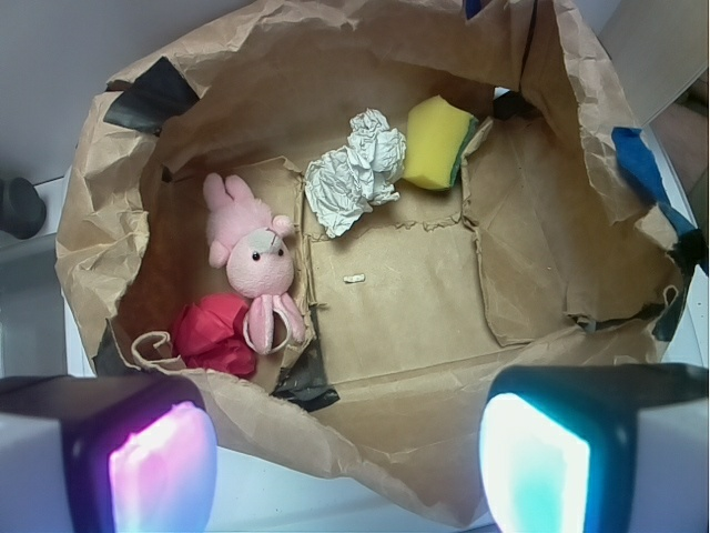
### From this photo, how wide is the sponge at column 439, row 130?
0.04m.

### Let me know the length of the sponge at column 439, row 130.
0.05m.

